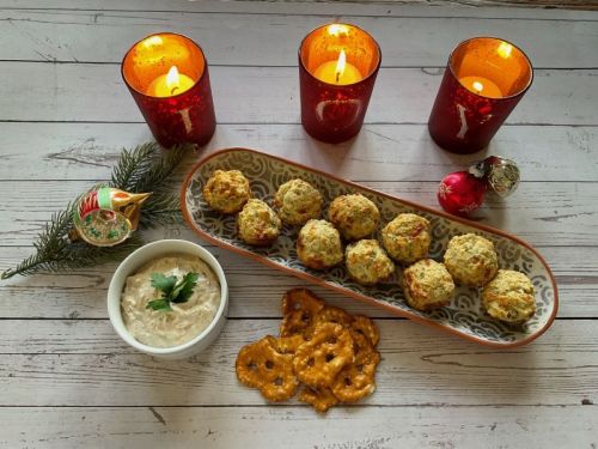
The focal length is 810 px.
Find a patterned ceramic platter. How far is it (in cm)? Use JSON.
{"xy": [390, 206], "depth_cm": 70.6}
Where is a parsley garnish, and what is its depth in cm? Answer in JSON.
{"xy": [171, 290], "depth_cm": 64.6}
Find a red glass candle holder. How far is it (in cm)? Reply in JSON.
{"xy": [336, 80], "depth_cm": 72.8}
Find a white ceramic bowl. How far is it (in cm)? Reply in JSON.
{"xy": [142, 261], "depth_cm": 67.6}
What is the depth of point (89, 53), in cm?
81.4
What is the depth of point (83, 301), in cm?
69.9
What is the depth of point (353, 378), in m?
0.666
